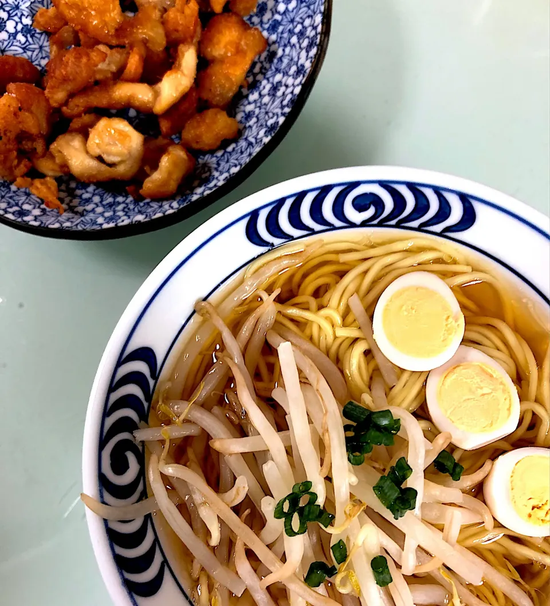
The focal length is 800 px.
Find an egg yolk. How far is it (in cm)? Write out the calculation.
Position in the image: (419, 321)
Endpoints: (385, 305), (453, 338)
Size in the image = √((453 - 385)² + (338 - 305)²) = 76 px
Actual size ≈ 2.1 cm
Depth = focal length × actual size / size in the image = 800 × 2.1 / 76 = 22.1 cm
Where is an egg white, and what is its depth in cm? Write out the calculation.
Position in the image: (447, 423)
Endpoints: (452, 357), (486, 444)
Size in the image = √((486 - 452)² + (444 - 357)²) = 93 px
Actual size ≈ 2.6 cm
Depth = focal length × actual size / size in the image = 800 × 2.6 / 93 = 22.4 cm
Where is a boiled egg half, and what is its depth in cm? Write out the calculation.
Position in the image: (473, 399)
Endpoints: (448, 360), (498, 439)
Size in the image = √((498 - 448)² + (439 - 360)²) = 93 px
Actual size ≈ 2.6 cm
Depth = focal length × actual size / size in the image = 800 × 2.6 / 93 = 22.4 cm
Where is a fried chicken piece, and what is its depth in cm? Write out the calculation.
Position in the image: (112, 98)
Endpoints: (61, 109), (154, 94)
Size in the image = √((154 - 61)² + (109 - 94)²) = 94 px
Actual size ≈ 2.8 cm
Depth = focal length × actual size / size in the image = 800 × 2.8 / 94 = 23.8 cm
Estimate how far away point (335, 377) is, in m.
0.23
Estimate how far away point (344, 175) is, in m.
0.20
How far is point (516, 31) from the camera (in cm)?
26.0
